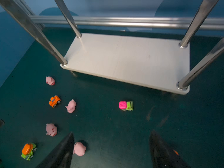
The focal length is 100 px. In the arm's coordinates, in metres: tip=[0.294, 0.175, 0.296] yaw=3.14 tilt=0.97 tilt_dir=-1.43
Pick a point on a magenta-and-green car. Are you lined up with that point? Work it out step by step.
Magenta-and-green car: pixel (126, 105)
Spot straight below the gripper: (124, 136)
Error right in the picture ≈ 0.015 m
Error up in the picture ≈ 0.090 m
Picture right, in the arm's axes = (cos(yaw), sin(yaw)) = (cos(3.14), sin(3.14)) = (-1.000, 0.002)
Picture up, in the arm's axes = (-sin(yaw), cos(yaw)) = (-0.002, -1.000)
Move = error right × picture right + error up × picture up = 0.015 × (-1.000, 0.002) + 0.090 × (-0.002, -1.000) = (-0.015, -0.090) m
New position = tip + move = (0.294, 0.175) + (-0.015, -0.090) = (0.279, 0.085) m
Length of the move = √((-0.015)² + (-0.090)²) = 0.091 m
Lined up (within 0.02 m)? 0.091 ≥ 0.02, so no
